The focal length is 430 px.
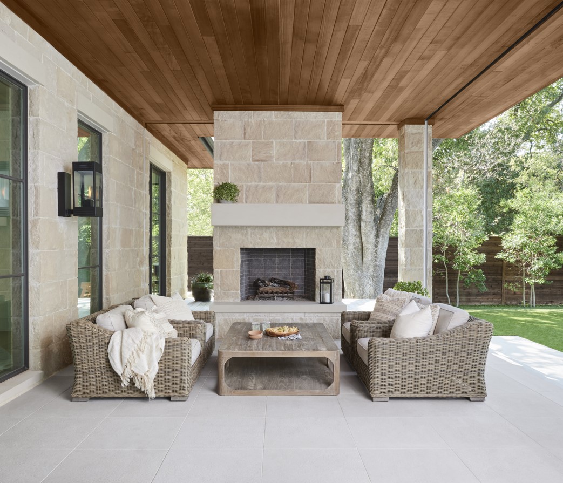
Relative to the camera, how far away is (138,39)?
3787mm

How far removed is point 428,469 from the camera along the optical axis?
236cm

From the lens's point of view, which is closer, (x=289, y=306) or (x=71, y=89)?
(x=71, y=89)

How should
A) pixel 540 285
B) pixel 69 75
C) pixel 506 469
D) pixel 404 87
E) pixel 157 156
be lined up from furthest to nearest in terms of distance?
pixel 540 285
pixel 157 156
pixel 404 87
pixel 69 75
pixel 506 469

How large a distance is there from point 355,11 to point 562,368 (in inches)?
159

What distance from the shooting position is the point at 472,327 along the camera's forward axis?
3.42 meters

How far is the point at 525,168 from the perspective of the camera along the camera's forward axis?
37.1 ft

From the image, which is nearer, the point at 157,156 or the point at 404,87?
the point at 404,87

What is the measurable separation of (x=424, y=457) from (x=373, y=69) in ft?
11.9

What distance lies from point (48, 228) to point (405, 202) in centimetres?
466

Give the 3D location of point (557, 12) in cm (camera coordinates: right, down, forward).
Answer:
(213, -176, 328)

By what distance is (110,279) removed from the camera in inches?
202

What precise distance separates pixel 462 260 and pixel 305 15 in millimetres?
7424

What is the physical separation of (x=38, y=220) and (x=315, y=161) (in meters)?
3.43

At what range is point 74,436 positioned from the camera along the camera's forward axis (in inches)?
109

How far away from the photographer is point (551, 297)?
9.77 meters

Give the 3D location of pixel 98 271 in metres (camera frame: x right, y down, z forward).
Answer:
(-2.18, 0.36, 5.07)

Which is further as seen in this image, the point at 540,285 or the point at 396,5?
the point at 540,285

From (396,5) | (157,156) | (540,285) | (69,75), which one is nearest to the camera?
(396,5)

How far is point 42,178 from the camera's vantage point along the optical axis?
12.1 ft

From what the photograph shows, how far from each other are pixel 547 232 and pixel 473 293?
203 centimetres

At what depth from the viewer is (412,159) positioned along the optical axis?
6.28 m

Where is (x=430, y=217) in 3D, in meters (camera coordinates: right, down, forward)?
(2.23, -0.36, 6.36)
